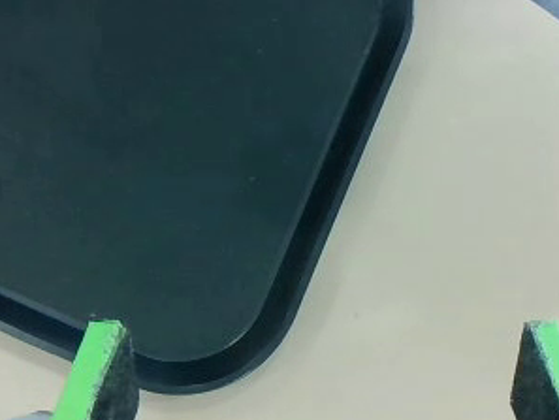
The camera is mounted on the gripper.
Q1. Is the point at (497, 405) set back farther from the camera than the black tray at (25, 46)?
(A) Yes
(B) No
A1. (A)

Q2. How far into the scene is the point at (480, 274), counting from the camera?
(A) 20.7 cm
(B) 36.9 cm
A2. (B)

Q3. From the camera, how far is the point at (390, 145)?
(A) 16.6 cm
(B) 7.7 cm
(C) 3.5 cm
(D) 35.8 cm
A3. (D)

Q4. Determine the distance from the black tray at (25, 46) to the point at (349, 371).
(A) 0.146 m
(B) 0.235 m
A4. (B)

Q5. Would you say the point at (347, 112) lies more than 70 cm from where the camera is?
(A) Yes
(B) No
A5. (B)

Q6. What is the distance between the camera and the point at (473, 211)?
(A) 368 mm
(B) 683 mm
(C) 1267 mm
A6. (A)

